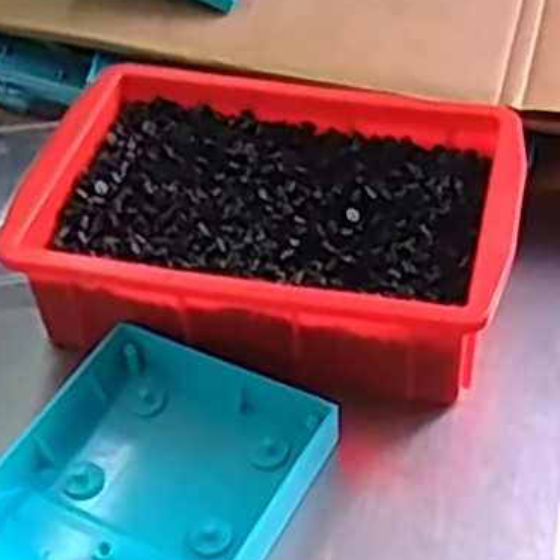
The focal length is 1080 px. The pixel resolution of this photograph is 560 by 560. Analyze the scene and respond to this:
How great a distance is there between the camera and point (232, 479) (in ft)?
1.393

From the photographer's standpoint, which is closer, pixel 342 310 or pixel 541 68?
pixel 342 310

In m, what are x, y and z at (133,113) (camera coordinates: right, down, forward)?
(-0.068, -0.078, 0.512)

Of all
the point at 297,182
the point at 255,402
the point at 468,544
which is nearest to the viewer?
the point at 468,544

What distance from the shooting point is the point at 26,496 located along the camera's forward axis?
420mm

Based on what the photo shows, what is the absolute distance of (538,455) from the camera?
1.388 ft

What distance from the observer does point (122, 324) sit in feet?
1.488

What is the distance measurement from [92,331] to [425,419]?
0.144 metres

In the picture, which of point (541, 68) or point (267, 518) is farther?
point (541, 68)

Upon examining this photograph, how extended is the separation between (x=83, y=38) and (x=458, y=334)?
0.249m

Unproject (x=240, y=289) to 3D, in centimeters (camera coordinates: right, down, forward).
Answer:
(-1.5, 0.4, 41.9)

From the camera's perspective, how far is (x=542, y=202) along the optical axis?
0.521m

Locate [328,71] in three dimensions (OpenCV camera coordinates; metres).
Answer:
(0.024, -0.101, 0.523)

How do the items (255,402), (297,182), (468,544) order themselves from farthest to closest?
(297,182) > (255,402) > (468,544)

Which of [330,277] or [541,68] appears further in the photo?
[541,68]

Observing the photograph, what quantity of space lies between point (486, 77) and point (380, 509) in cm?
21.8

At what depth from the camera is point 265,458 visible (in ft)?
1.399

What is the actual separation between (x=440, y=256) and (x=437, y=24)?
0.151 m

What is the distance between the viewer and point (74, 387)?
17.63 inches

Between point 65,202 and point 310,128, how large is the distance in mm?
117

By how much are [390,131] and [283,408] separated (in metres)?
0.146

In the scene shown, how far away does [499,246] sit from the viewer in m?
0.415

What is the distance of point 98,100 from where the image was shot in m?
0.507
